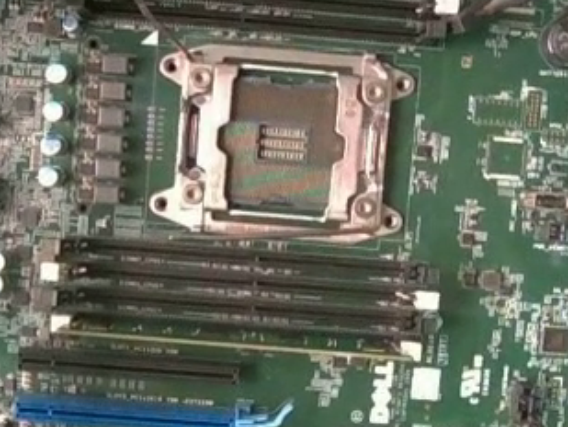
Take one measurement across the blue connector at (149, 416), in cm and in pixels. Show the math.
Physical size ~ 11.0 cm
Edge pixels: (13, 413), (285, 420)
Size in pixels = sqrt((285 - 13)**2 + (420 - 413)**2) = 272 px
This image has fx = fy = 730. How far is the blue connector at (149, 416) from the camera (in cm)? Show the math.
Distance from the camera = focal length * physical size / size in pixels = 730 * 11.0 / 272 = 29.5 cm
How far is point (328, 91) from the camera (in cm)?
29.4
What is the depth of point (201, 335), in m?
0.301
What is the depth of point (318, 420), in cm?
30.6
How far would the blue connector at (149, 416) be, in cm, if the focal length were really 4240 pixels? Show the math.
Distance from the camera = focal length * physical size / size in pixels = 4240 * 11.0 / 272 = 171.5 cm
